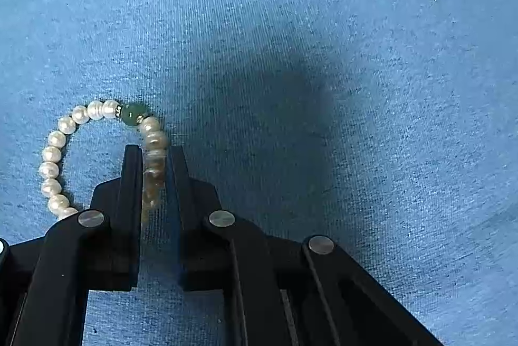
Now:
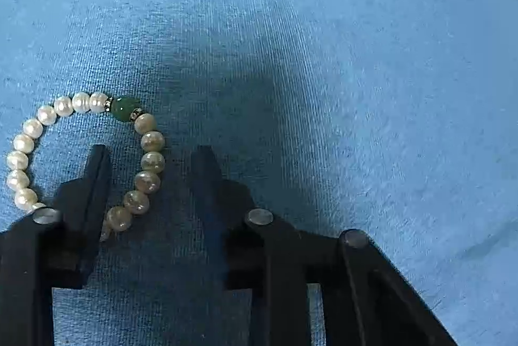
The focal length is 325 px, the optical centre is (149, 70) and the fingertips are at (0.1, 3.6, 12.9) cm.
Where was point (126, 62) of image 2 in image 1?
[134, 69]
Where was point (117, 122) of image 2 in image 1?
[128, 126]
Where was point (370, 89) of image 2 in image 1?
[373, 63]
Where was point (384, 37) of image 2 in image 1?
[385, 9]
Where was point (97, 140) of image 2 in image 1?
[113, 144]
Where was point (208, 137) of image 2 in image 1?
[213, 129]
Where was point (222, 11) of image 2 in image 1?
[219, 8]
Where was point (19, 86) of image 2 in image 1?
[40, 104]
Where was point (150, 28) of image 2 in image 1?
[153, 34]
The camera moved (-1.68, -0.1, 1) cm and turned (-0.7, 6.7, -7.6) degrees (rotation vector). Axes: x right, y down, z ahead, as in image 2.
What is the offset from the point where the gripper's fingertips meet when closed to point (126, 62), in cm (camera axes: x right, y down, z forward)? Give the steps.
Same point in image 1: (134, 69)
Lens distortion: small
Without the rotation = (134, 69) rotated by (0.7, -6.7, 7.6) degrees = (96, 60)
Parallax in x = 96 - 126 = -30 px
Pixels from centre = 96 - 149 = -53 px
Depth = (focal length × move right - pixels from centre × move ahead) / parallax = (325 × (-1.68) - (-53) × 1) / (-30) = (-546 - (-53)) / (-30) = -493 / (-30) = 16.4 cm
Right of the camera = (x - centre x) × depth / focal length = (126 - 149) × 16.4 / 325 = -1.2 cm
Down from the camera = (y - centre y) × depth / focal length = (62 - 70) × 16.4 / 325 = -0.4 cm
From the fingertips = (right, down, depth) - fingertips = (-1.2, -0.4, 16.4) - (0.1, 3.6, 12.9) = (-1.3, -4.0, 3.5) cm
Between the fingers? no
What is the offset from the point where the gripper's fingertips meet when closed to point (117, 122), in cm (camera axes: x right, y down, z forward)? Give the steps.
Same point in image 1: (128, 126)
Lens distortion: small
Without the rotation = (128, 126) rotated by (0.7, -6.7, 7.6) degrees = (82, 117)
Parallax in x = 82 - 117 = -35 px
Pixels from centre = 82 - 149 = -67 px
Depth = (focal length × move right - pixels from centre × move ahead) / parallax = (325 × (-1.68) - (-67) × 1) / (-35) = (-546 - (-67)) / (-35) = -479 / (-35) = 13.7 cm
Right of the camera = (x - centre x) × depth / focal length = (117 - 149) × 13.7 / 325 = -1.3 cm
Down from the camera = (y - centre y) × depth / focal length = (122 - 70) × 13.7 / 325 = 2.2 cm
From the fingertips = (right, down, depth) - fingertips = (-1.3, 2.2, 13.7) - (0.1, 3.6, 12.9) = (-1.4, -1.4, 0.8) cm
Between the fingers? maybe
